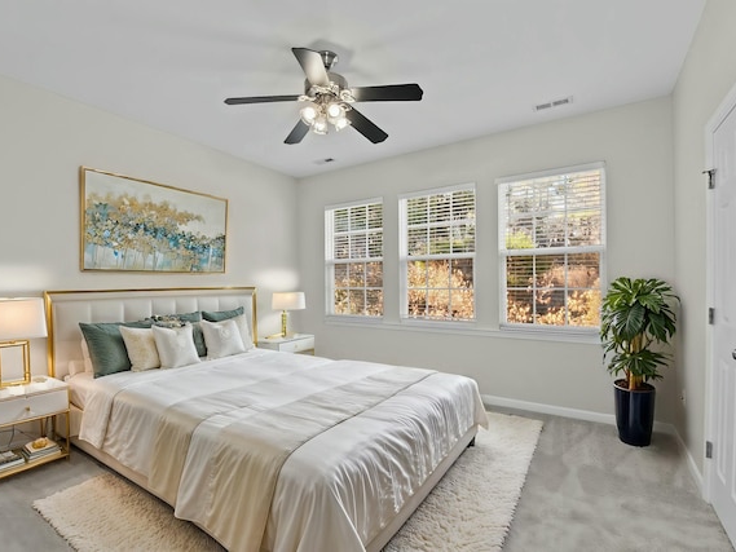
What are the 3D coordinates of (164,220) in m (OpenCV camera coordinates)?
(-2.11, -0.58, 3.94)

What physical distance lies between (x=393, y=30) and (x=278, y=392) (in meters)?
2.45

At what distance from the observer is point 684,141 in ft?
9.67

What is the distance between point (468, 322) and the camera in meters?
4.36

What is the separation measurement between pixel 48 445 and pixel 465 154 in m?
4.58

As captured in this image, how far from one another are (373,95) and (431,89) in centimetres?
96

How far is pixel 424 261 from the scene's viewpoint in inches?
186

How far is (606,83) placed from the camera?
3.15 meters

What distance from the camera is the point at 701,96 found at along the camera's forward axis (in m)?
2.48

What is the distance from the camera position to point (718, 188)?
2224 millimetres

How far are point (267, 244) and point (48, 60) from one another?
2.89m

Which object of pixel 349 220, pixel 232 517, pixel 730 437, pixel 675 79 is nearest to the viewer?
pixel 232 517

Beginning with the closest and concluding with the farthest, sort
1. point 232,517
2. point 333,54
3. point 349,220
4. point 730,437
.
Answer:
1. point 232,517
2. point 730,437
3. point 333,54
4. point 349,220

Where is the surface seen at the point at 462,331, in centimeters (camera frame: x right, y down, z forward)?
(105, 62, 437)

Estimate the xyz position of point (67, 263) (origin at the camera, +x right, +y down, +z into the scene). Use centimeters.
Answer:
(-259, -11, 325)

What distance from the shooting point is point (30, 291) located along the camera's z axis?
9.88 ft

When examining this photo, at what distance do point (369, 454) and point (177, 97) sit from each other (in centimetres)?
317

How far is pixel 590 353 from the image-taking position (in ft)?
12.1

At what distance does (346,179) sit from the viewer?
5.25 metres

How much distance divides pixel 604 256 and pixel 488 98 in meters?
1.80

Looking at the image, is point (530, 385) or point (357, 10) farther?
point (530, 385)

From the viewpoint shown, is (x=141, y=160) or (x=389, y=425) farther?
(x=141, y=160)

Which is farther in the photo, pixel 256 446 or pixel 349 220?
pixel 349 220
